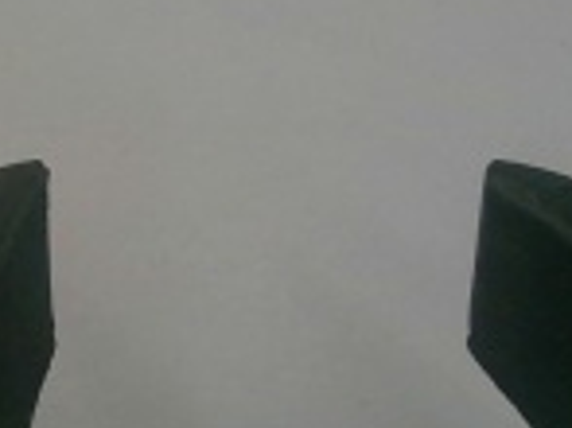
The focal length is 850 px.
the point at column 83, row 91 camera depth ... 22 centimeters.
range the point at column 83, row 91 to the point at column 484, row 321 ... 15 centimeters.
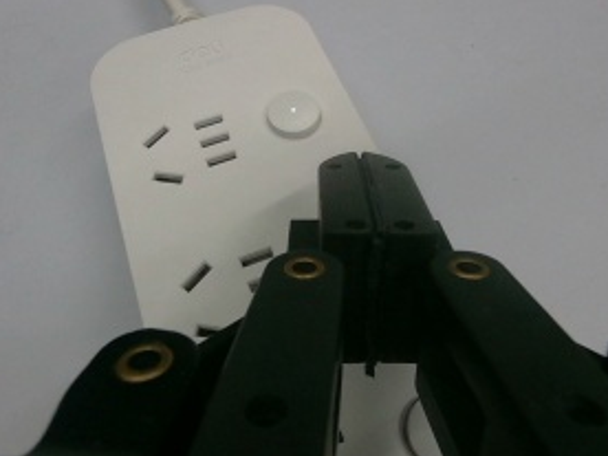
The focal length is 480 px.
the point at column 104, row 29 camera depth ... 19 centimeters.
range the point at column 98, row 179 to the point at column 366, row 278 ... 11 centimeters.
